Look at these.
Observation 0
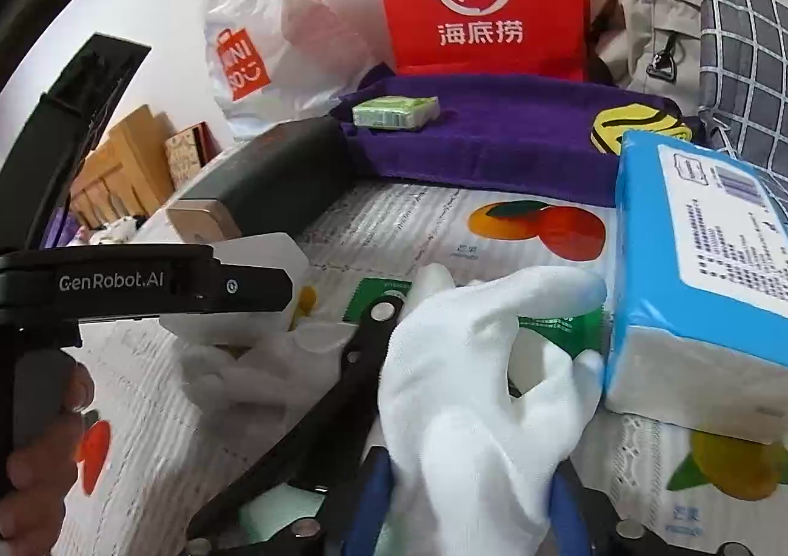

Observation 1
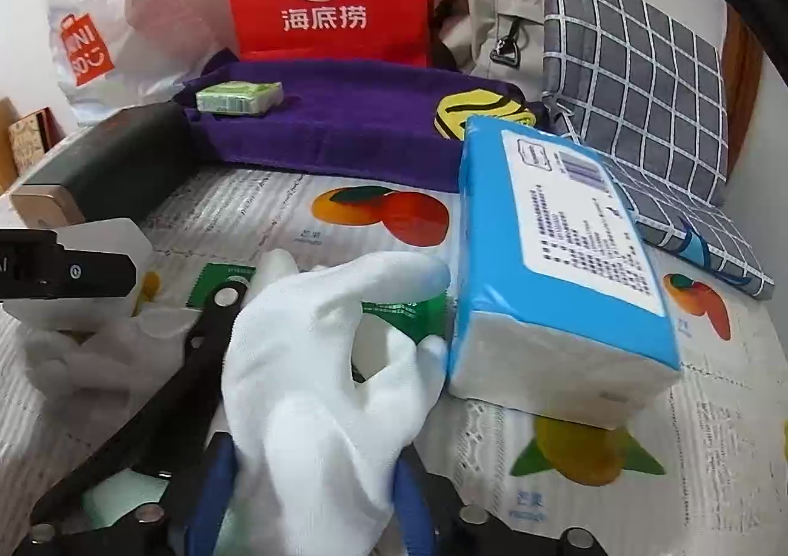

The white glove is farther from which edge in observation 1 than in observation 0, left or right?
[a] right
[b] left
a

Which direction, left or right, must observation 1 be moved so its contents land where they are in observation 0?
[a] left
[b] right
b

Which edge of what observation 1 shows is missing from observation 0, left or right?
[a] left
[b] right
b

